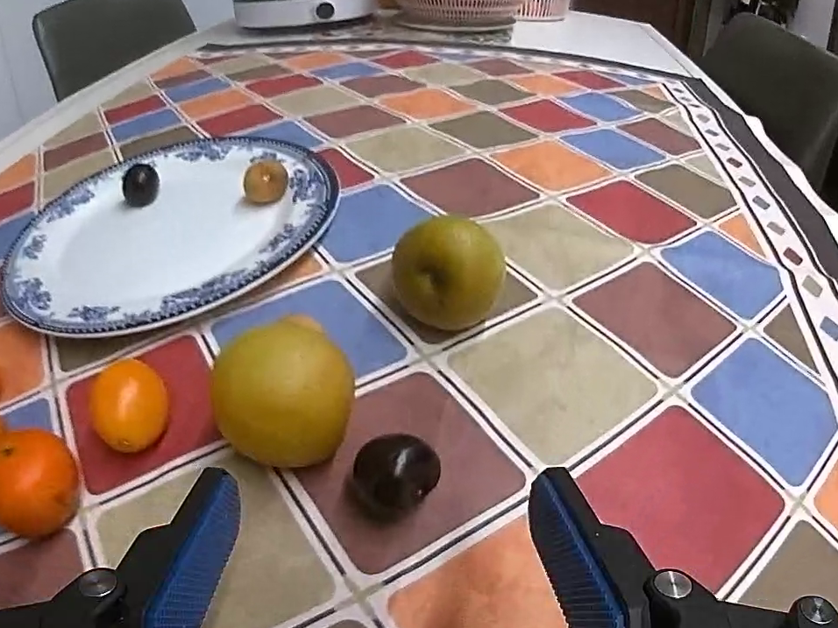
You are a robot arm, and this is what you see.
width of the small dark fruit near (398, 468) in scene - 2.9 centimeters
the small dark fruit near (398, 468) camera depth - 16.2 centimeters
